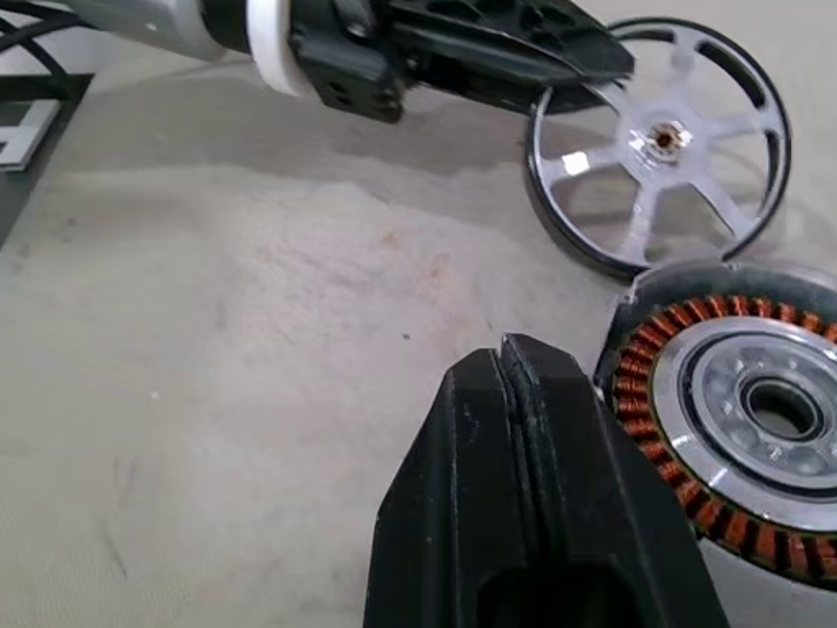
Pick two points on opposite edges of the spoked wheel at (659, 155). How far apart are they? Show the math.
Real span ≈ 8.4 cm
Opposite edges: (568, 247), (754, 61)
Span in pixels = sqrt((754 - 568)^2 + (247 - 61)^2) = 263 px
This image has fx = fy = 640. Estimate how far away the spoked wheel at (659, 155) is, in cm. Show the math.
Depth = focal length * real span / span in pixels = 640 * 8.4 / 263 = 20.4 cm
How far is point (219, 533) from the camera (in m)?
0.153
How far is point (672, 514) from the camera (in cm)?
6.4
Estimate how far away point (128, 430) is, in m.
0.173
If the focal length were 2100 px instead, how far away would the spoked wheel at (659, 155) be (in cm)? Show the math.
Depth = focal length * real span / span in pixels = 2100 * 8.4 / 263 = 67.1 cm
